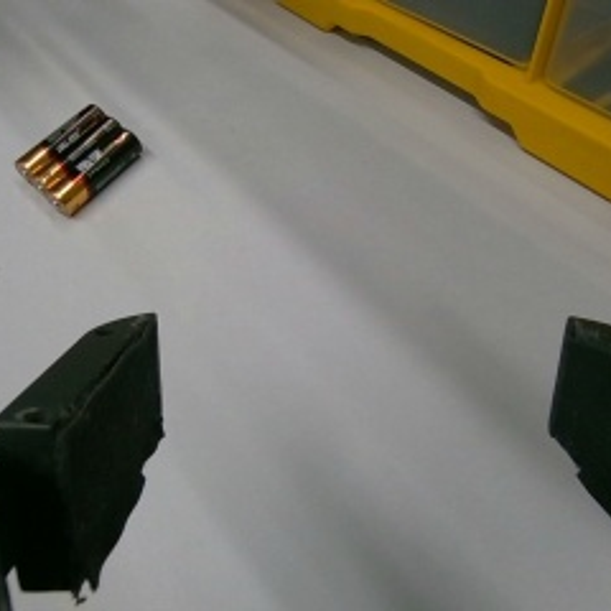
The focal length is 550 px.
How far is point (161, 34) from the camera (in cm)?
33.4
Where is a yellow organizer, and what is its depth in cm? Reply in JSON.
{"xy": [574, 131], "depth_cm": 22.5}
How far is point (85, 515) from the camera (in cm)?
7.0
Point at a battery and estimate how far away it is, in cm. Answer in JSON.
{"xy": [110, 159], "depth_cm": 25.4}
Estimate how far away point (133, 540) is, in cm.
16.9
